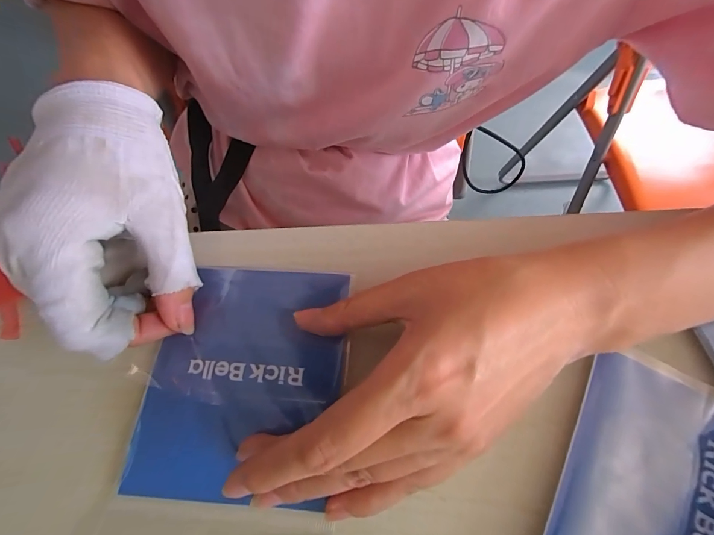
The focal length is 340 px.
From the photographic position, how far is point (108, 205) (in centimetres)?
14.1

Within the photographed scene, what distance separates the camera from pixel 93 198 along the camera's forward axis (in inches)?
5.36

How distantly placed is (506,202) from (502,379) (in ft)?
3.620

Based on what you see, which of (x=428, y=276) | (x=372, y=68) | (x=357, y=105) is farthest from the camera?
(x=357, y=105)

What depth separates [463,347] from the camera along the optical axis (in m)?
0.116

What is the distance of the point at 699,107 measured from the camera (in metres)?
0.212

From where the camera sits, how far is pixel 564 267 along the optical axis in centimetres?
13.6

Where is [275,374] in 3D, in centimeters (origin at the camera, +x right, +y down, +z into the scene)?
(-3.9, 5.2, 16.3)

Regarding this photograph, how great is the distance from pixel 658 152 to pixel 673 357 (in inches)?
26.99

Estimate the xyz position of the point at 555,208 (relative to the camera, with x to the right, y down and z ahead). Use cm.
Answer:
(60.6, -18.0, 102.8)

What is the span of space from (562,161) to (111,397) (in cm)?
121.6

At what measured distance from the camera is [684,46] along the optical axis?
0.184 m

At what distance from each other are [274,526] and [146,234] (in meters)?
0.140

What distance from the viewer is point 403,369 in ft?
0.368

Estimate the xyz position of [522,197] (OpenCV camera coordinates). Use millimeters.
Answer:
(536, -227, 1088)

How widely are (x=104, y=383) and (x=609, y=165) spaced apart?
0.752 metres

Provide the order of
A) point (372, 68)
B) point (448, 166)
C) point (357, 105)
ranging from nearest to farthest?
point (372, 68) < point (357, 105) < point (448, 166)

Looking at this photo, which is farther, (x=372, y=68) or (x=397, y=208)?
(x=397, y=208)

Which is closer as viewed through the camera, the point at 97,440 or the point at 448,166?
the point at 97,440

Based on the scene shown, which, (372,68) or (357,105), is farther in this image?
(357,105)

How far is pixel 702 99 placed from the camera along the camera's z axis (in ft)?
0.672

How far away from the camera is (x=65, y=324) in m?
0.130

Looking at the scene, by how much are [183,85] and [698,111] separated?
0.387 metres
